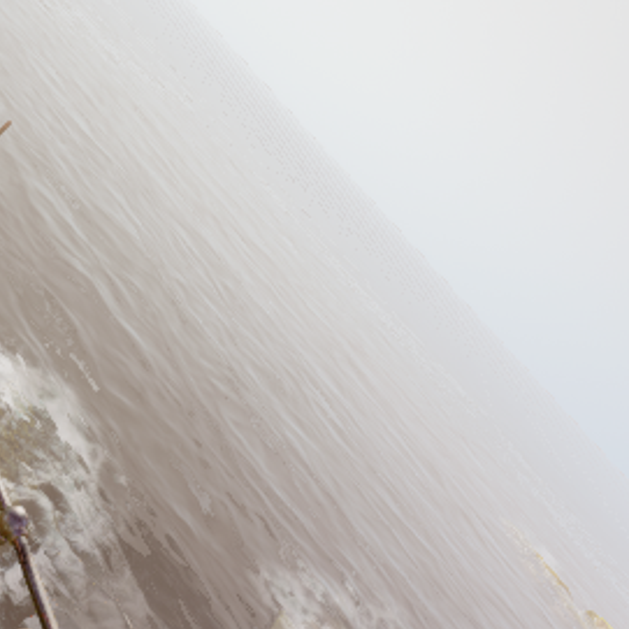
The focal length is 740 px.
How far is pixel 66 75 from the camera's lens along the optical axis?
50.0 metres

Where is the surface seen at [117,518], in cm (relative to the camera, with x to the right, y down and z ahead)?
(-517, 516, 1922)

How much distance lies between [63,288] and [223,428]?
834cm

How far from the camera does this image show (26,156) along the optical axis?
105ft

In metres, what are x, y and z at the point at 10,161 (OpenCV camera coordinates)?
(-13.05, -6.58, 29.88)

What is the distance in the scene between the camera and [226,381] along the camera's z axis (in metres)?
33.3

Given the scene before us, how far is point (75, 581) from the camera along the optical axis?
1608cm

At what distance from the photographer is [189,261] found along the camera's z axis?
139 feet

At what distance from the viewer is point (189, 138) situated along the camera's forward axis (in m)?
76.8

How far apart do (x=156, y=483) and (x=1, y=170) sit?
14782 mm

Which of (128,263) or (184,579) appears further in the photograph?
(128,263)

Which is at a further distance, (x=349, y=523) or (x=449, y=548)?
(x=449, y=548)

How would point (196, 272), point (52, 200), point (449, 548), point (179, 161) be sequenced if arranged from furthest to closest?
point (179, 161) > point (449, 548) > point (196, 272) > point (52, 200)

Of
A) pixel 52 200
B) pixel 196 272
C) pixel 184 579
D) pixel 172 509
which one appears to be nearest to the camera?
pixel 184 579

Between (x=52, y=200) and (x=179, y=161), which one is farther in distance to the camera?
(x=179, y=161)

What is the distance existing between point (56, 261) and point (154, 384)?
591 cm

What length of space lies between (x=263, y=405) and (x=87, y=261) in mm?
11017

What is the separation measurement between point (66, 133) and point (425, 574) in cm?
2954

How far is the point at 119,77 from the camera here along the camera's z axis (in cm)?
6798

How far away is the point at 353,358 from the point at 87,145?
30.3 meters

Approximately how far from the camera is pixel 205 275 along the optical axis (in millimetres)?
43061

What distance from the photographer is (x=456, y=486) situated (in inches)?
2364

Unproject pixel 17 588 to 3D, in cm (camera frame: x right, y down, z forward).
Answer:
(-582, 524, 1439)
